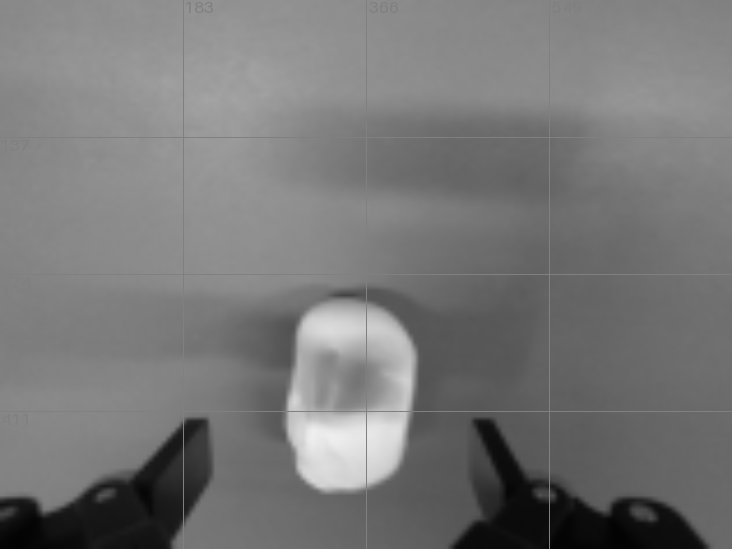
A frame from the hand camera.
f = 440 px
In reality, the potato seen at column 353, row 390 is 5.0 centimeters wide.
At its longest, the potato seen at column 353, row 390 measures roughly 7.9 centimeters.
